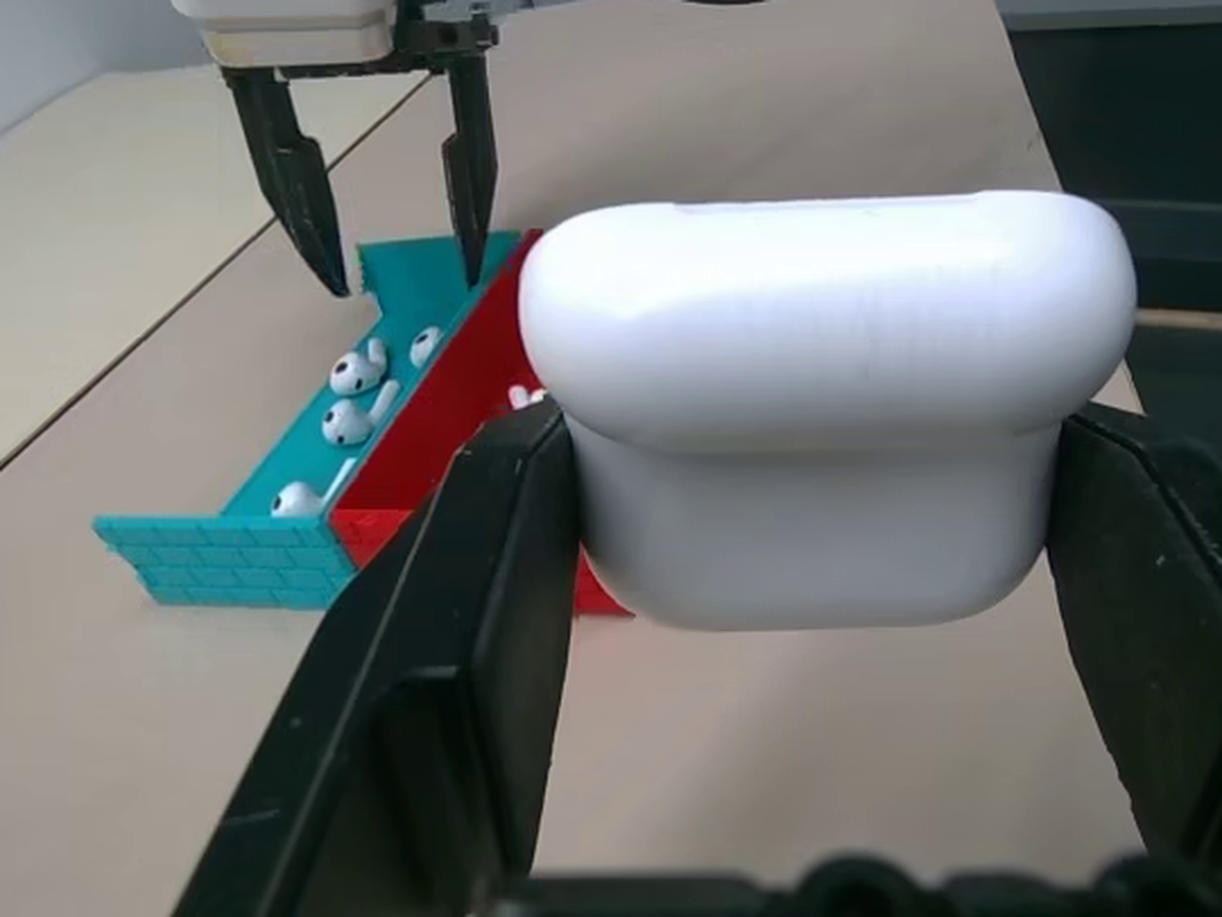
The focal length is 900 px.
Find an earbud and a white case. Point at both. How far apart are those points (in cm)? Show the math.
Earbud: pixel (354, 374), depth ~ 29.5 cm
White case: pixel (818, 395), depth ~ 7.3 cm
Difference in the image plane ~ 12.9 cm
Depth difference = 29.5 - 7.3 = 22.2 cm
Distance = sqrt(difference in the image plane**2 + depth difference**2) = sqrt(12.9**2 + 22.2**2) = 25.7 cm
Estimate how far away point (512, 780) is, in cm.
6.7
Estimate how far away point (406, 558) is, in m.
0.071
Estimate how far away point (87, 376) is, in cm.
35.9
